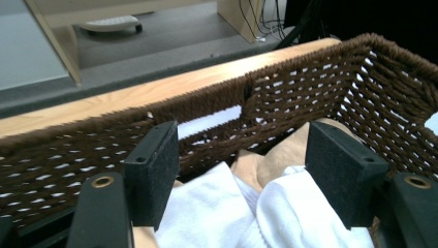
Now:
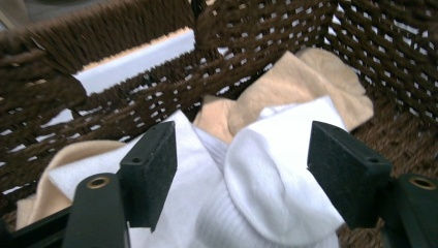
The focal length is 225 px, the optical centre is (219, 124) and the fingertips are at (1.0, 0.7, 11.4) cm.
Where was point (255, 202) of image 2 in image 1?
[280, 239]
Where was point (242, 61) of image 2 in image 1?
[272, 127]
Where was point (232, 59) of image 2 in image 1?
[266, 126]
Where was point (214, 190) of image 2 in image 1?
[248, 227]
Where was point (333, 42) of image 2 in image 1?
[344, 116]
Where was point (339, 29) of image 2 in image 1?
[349, 107]
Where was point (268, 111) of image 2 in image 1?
[290, 169]
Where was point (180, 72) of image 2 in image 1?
[227, 133]
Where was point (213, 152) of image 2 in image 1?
[246, 197]
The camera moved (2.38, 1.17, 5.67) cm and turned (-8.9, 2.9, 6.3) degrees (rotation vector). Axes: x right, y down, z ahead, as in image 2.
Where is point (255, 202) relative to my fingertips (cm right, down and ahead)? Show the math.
In image 1: (280, 239)
Lens distortion: small
Corrected for the turn = (280, 239) rotated by (8.9, -2.9, -6.3) degrees = (274, 191)
Shift in x = 274 - 255 = 19 px
Pixels from centre = 274 - 219 = 55 px
Depth = (focal length · move right - pixels from centre · move ahead) / shift = (225 · 2.38 - 55 · 5.67) / 19 = (535.5 - 311.85) / 19 = 223.65 / 19 = 11.8 cm
Right of the camera = (x - centre x) · depth / focal length = (255 - 219) · 11.8 / 225 = 1.9 cm
Down from the camera = (y - centre y) · depth / focal length = (202 - 124) · 11.8 / 225 = 4.1 cm
From the fingertips = (right, down, depth) - fingertips = (1.9, 4.1, 11.8) - (1.0, 0.7, 11.4) = (0.9, 3.4, 0.4) cm
Is that point where the fingertips would close? no
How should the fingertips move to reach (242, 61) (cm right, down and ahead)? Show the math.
In image 1: (272, 127)
Lens distortion: small
Corrected for the turn = (272, 127) rotated by (8.9, -2.9, -6.3) degrees = (259, 87)
Shift in y = 87 - 61 = 26 px
Pixels from centre = 87 - 124 = -37 px
Depth = (focal length · move down - pixels from centre · move ahead) / shift = (225 · 1.17 - (-37) · 5.67) / 26 = (263.25 - (-209.79)) / 26 = 473.04 / 26 = 18.2 cm
Right of the camera = (x - centre x) · depth / focal length = (242 - 219) · 18.2 / 225 = 1.9 cm
Down from the camera = (y - centre y) · depth / focal length = (61 - 124) · 18.2 / 225 = -5.1 cm
From the fingertips = (right, down, depth) - fingertips = (1.9, -5.1, 18.2) - (1.0, 0.7, 11.4) = (0.9, -5.8, 6.8) cm
Is that point where the fingertips would close? no
